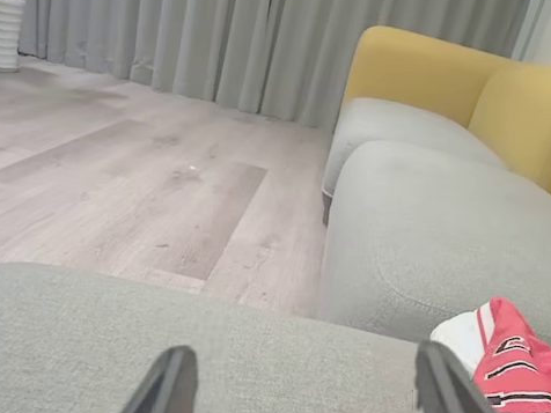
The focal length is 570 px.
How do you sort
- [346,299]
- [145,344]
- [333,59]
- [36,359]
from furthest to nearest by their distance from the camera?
[333,59] > [346,299] > [145,344] > [36,359]

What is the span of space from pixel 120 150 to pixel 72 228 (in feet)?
2.774

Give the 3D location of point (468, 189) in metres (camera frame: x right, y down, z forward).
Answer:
(0.404, -0.036, 1.195)

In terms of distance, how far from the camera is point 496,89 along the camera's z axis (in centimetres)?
252.6

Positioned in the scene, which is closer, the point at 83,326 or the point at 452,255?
the point at 83,326

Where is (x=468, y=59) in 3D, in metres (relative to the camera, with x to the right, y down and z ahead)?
(0.911, -0.684, 2.787)

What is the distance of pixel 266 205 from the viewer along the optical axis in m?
2.021

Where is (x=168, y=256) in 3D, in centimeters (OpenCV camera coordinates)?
(-26.7, 12.6, 143.4)

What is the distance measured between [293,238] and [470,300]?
1.097 m

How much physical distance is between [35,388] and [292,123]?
3.510 meters

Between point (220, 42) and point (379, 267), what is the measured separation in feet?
10.578

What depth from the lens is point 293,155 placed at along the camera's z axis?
2855 mm

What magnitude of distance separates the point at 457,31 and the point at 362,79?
1.056 metres

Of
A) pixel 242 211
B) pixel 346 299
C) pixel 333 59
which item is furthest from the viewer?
pixel 333 59

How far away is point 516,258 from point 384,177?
44.2cm

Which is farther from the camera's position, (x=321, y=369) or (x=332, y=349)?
(x=332, y=349)

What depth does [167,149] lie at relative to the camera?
2.425 metres

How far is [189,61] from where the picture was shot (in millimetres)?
3801

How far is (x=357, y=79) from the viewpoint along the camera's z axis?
294.1 centimetres

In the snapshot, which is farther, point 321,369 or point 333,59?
point 333,59

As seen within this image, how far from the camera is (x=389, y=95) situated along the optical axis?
9.503 feet

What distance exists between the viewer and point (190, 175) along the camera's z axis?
2143mm

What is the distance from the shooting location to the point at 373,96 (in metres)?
2.923
